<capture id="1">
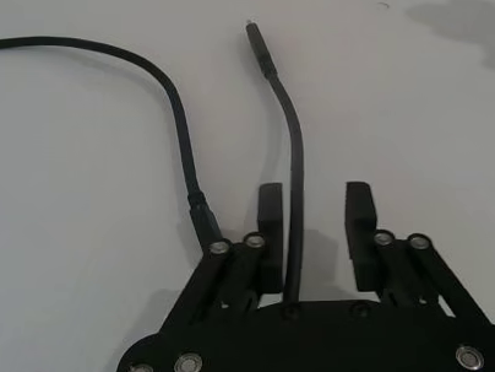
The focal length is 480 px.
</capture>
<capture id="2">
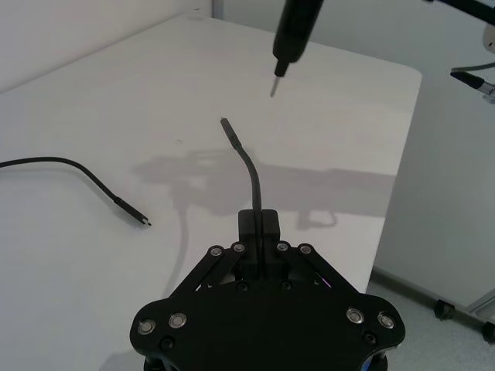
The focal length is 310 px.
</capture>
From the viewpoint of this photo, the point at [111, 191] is thirty-one centimetres away.
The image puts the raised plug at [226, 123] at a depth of forty-one centimetres.
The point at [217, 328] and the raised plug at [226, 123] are thirty-four centimetres apart.
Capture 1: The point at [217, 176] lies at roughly twenty-one centimetres from the camera.
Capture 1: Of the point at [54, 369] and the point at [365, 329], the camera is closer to the point at [365, 329].
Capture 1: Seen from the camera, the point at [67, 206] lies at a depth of twenty-one centimetres.
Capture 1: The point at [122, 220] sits twenty centimetres from the camera.
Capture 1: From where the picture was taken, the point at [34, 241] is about twenty centimetres away.
